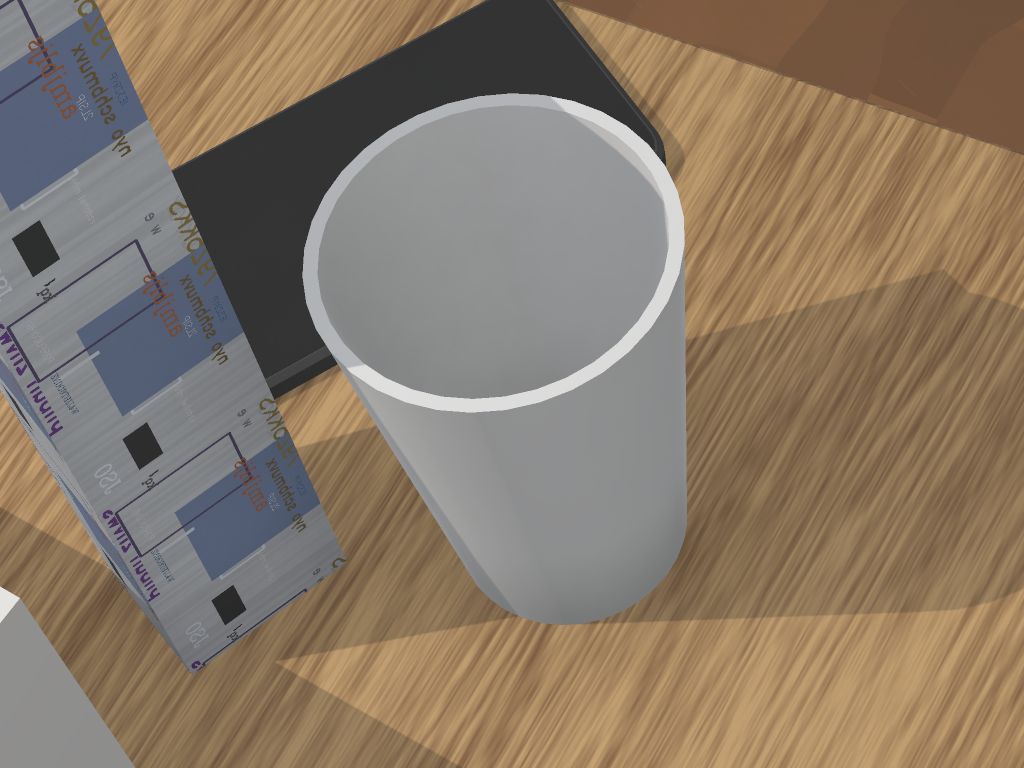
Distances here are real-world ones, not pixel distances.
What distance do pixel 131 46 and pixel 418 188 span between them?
186mm

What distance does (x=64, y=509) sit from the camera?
0.63 metres

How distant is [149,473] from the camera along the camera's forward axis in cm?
54.3

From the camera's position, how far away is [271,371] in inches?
25.00

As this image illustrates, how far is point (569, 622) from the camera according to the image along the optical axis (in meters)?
0.59

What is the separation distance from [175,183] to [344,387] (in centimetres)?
15.5

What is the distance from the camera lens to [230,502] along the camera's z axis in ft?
1.86

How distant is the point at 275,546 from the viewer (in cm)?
59.0

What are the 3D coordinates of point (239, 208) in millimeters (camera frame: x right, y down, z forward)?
(-67, -43, 663)

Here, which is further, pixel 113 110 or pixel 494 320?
pixel 494 320

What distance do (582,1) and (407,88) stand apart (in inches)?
36.33

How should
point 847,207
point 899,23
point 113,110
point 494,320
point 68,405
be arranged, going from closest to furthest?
1. point 113,110
2. point 68,405
3. point 494,320
4. point 847,207
5. point 899,23

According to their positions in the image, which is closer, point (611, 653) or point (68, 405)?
point (68, 405)

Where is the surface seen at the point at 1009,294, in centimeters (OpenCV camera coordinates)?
(11.6, -2.1, 62.3)

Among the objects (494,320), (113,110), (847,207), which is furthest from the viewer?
(847,207)

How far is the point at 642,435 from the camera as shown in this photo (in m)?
0.53

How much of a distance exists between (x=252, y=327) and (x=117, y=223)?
156mm

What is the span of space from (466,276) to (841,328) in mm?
102

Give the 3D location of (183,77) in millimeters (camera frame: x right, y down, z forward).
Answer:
(-86, -80, 700)

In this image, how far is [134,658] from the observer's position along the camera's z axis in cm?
60.9

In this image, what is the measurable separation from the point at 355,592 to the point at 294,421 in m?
0.05

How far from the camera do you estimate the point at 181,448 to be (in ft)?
1.79

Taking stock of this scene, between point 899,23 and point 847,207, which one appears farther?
point 899,23
